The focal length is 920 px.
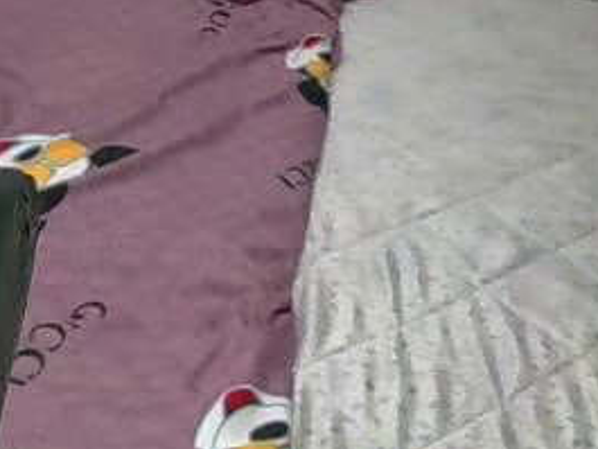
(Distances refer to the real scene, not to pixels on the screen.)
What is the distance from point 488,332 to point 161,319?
9.69 inches

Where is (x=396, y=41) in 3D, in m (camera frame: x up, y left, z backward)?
(0.224, -0.118, -1.107)

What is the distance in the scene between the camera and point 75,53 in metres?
0.907

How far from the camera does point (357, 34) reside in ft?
3.619

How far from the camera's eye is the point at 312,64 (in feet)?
3.152

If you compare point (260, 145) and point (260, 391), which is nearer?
point (260, 391)

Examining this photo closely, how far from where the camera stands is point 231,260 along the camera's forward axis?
689 mm

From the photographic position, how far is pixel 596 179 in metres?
0.904

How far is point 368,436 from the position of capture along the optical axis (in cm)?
60.7

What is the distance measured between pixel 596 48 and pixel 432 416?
714 millimetres

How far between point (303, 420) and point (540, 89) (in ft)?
1.942

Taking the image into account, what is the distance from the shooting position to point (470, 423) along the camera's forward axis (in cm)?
62.9

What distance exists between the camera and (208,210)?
0.735 m

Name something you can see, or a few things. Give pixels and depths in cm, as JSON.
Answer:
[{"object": "blanket", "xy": [107, 186], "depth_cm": 74.5}]

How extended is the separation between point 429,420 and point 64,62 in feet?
1.670

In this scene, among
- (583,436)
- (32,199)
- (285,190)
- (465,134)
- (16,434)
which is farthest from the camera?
(465,134)

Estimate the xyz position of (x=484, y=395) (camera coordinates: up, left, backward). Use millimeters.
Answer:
(-116, -127, -651)

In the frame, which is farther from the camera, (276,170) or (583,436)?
(276,170)
